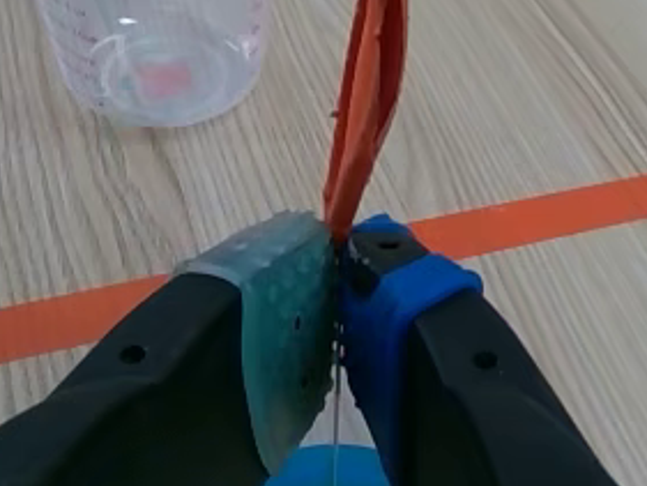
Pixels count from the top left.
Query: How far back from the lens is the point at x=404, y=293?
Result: 10.1cm
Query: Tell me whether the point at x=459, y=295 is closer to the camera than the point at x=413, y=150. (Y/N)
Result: Y
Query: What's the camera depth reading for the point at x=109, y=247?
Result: 30.8cm
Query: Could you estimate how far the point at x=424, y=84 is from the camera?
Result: 36.6cm
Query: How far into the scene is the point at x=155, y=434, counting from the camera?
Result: 8.6cm
